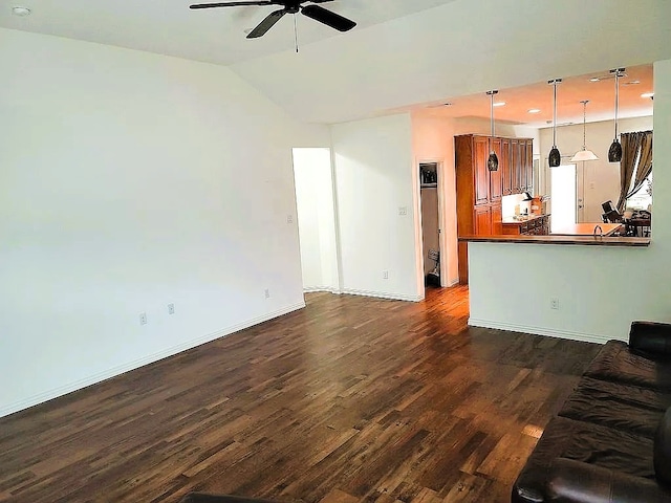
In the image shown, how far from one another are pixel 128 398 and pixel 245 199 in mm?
2657

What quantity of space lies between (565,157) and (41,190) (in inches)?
400

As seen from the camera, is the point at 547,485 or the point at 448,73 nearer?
the point at 547,485

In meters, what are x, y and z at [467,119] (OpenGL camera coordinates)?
(2.10, 2.10, -7.72)

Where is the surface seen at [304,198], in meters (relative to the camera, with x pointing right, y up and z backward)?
(-0.49, 0.84, -7.65)

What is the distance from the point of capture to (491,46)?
14.0ft

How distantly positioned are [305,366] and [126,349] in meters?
1.78

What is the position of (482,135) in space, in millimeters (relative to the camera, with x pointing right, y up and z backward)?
(2331, 1833, -7656)

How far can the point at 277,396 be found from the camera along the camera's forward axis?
3.98 meters

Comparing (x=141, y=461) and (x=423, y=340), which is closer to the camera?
(x=141, y=461)

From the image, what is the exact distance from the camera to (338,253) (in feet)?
24.1

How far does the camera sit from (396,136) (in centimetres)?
651

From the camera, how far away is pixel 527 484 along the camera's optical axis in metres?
1.99

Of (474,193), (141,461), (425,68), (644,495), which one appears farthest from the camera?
(474,193)

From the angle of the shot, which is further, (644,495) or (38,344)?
(38,344)

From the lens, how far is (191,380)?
4.44 metres

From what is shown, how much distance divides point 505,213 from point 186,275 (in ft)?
19.4

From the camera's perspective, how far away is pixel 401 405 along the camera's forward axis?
12.1 feet

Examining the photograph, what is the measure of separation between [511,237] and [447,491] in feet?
10.9

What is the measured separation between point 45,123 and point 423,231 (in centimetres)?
531

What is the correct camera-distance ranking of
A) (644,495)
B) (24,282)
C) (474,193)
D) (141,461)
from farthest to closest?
(474,193)
(24,282)
(141,461)
(644,495)

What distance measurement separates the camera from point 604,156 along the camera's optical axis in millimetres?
10344

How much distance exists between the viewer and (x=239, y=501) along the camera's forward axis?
189cm
